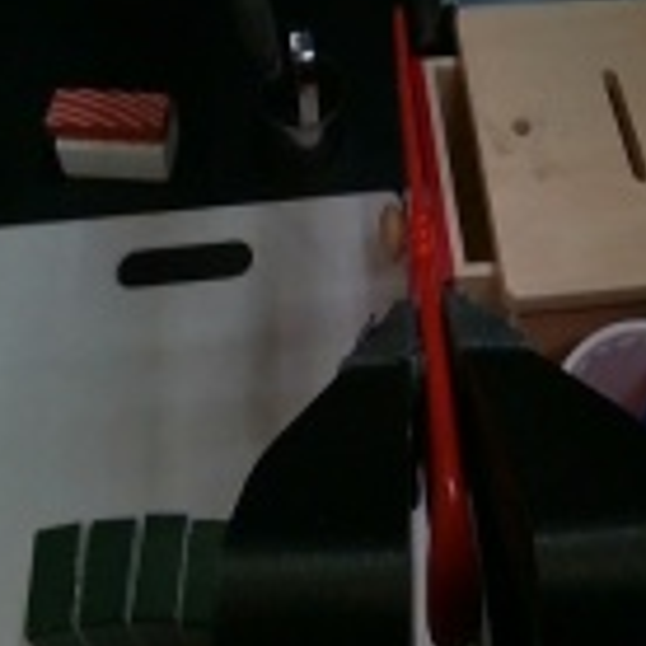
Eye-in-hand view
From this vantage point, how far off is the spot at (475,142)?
roughly 35.5 cm
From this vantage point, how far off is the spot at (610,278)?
roughly 31.5 cm
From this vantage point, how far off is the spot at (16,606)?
roughly 37.4 cm
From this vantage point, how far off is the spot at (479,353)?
roughly 11.1 cm
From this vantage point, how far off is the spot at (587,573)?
roughly 7.0 cm
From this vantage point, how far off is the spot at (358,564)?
roughly 7.3 cm
